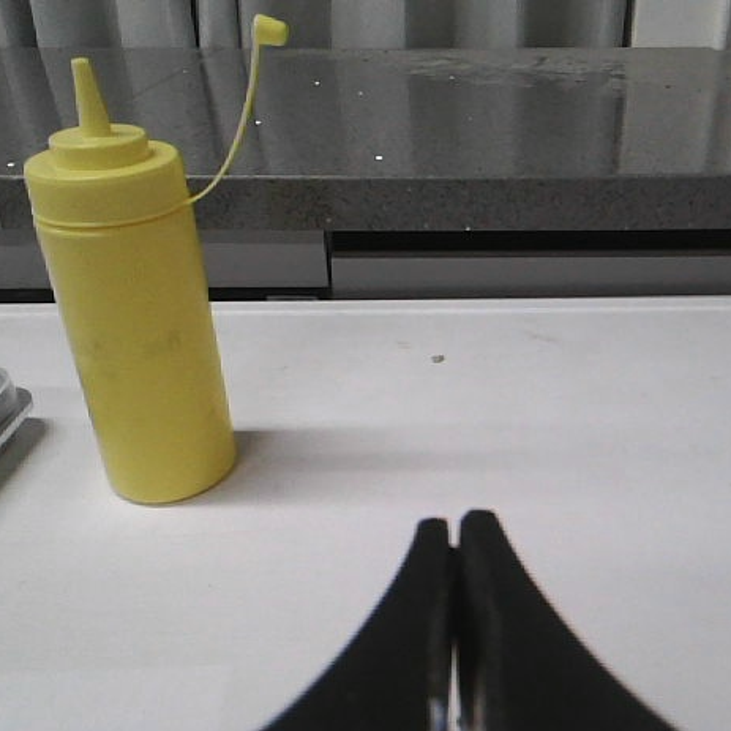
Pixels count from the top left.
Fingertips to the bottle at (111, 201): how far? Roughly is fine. Around 25 cm, I'd say.
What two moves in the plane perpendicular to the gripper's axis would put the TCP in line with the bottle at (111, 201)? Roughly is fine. Go 14 cm to the left and 2 cm up.
